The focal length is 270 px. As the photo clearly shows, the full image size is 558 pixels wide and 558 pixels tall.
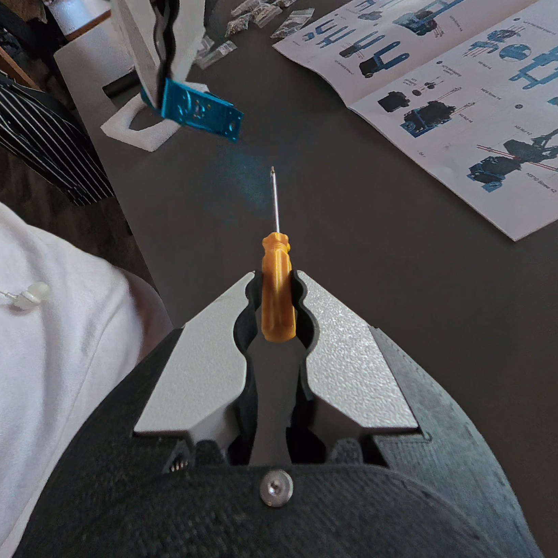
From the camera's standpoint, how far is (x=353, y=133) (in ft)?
0.90

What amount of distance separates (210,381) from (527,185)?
248 millimetres

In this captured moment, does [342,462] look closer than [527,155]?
Yes

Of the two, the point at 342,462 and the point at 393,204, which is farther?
the point at 393,204

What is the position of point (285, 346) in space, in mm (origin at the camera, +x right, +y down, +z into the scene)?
(5, 47, 184)

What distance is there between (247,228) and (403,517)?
0.746 ft

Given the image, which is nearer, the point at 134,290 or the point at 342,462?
the point at 342,462

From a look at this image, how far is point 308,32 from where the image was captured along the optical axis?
15.82 inches

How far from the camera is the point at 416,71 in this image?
11.41 inches

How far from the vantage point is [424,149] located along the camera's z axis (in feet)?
0.79

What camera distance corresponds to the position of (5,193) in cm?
276.4

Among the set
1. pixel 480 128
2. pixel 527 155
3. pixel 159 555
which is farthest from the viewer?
pixel 480 128

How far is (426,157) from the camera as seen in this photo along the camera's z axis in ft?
0.77

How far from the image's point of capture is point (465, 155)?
0.23 m

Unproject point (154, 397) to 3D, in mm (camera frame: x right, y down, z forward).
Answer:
(-32, 31, 69)

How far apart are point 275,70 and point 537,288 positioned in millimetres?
378

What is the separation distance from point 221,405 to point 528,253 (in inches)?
8.19

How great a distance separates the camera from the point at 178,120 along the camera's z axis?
0.723 ft

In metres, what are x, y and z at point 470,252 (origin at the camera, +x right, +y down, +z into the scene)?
(0.128, -0.016, 0.184)

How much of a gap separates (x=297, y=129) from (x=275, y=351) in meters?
0.24

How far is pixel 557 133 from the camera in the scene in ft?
0.69

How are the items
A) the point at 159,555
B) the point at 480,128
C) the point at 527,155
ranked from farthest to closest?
1. the point at 480,128
2. the point at 527,155
3. the point at 159,555

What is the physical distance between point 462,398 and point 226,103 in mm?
267
